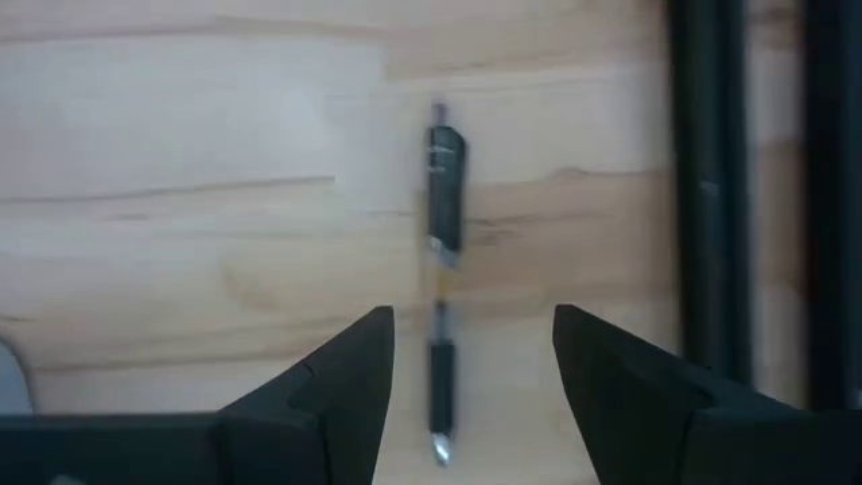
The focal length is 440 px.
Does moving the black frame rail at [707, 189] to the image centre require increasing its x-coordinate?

no

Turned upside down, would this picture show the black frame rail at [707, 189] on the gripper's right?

no

